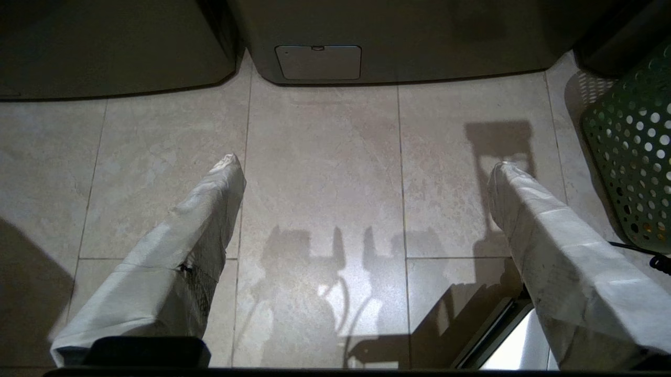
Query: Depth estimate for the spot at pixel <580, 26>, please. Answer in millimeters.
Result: 607 millimeters.
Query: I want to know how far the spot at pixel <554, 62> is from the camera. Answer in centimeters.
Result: 71.2 centimeters.
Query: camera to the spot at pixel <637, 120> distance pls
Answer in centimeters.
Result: 56.3 centimeters.
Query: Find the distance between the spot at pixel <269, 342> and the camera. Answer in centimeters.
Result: 62.6 centimeters.
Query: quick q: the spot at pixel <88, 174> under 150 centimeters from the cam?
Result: Yes.
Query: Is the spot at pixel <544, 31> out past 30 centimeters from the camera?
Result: Yes.
